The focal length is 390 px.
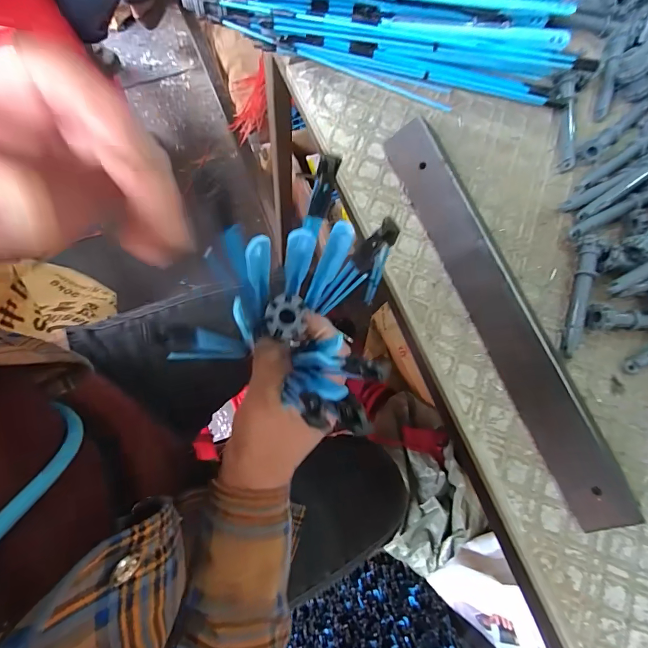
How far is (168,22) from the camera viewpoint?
1252mm

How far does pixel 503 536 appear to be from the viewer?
275 millimetres

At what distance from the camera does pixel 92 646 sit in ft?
0.533

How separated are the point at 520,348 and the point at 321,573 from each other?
1.048ft

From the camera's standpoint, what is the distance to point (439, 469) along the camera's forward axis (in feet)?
2.878

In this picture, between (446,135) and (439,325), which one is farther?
(446,135)

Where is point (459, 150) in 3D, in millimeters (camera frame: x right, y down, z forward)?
(114, -147, 326)

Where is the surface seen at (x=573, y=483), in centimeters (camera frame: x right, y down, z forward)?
(16.7, 10.7, 25.9)

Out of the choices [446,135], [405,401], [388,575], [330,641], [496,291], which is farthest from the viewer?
[405,401]

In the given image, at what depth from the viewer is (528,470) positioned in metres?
0.266

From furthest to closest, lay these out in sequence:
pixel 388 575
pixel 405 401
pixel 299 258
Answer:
pixel 405 401, pixel 388 575, pixel 299 258

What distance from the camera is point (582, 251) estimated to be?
299 mm

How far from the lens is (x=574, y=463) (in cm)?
25.7

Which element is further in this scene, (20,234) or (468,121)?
(468,121)

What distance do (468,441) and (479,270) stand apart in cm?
12.3

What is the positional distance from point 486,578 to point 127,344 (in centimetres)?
64.7

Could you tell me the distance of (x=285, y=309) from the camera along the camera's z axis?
0.193 m

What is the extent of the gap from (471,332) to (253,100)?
97.5 cm

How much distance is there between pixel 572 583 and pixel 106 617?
0.271 metres

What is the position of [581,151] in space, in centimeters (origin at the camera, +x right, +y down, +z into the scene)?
(22.0, -14.7, 33.0)

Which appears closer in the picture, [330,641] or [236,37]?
[330,641]

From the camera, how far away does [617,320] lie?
280 mm

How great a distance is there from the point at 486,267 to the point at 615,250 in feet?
0.339
